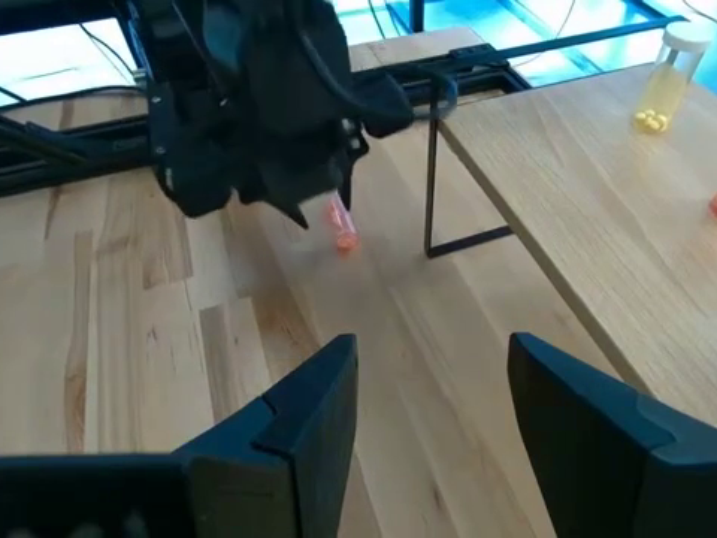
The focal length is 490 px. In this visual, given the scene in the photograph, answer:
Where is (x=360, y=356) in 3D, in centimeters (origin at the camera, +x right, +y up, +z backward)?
(0.3, -6.8, -37.8)

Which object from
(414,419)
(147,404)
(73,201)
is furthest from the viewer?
(73,201)

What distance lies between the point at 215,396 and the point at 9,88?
0.558 meters

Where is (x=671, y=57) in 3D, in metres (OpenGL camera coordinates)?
(0.185, 0.125, -0.270)

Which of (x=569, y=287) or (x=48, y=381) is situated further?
(x=48, y=381)

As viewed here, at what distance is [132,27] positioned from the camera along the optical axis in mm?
458

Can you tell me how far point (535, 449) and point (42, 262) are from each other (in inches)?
19.47

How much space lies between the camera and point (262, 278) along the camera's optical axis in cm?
43.4

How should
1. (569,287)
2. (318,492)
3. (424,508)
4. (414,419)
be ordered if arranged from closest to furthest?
(318,492)
(569,287)
(424,508)
(414,419)

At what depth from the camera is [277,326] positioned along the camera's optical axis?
1.313ft

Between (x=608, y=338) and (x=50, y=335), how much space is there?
0.414 m

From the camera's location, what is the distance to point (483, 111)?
327mm

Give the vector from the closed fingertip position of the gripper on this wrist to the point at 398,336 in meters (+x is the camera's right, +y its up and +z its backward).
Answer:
(0.013, -0.036, -0.278)

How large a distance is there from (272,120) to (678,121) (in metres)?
0.267

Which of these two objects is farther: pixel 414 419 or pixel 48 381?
pixel 48 381

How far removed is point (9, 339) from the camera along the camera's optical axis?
0.409 metres

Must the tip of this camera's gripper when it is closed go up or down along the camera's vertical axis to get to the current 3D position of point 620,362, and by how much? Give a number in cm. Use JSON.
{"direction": "down", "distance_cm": 2.3}

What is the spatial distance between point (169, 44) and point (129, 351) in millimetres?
288

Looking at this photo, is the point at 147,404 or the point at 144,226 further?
the point at 144,226

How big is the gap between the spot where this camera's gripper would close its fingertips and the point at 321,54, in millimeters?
208

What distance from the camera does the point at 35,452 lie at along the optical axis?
34.7cm

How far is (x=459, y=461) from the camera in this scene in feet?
1.054

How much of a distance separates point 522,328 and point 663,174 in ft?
0.520

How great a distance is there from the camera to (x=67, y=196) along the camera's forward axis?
52.2 cm

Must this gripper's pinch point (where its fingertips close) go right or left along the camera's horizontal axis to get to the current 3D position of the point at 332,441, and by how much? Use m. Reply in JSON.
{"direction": "left", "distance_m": 0.023}

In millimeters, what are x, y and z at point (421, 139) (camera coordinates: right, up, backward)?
(74, 148, -551)

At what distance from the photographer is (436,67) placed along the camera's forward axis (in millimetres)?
626
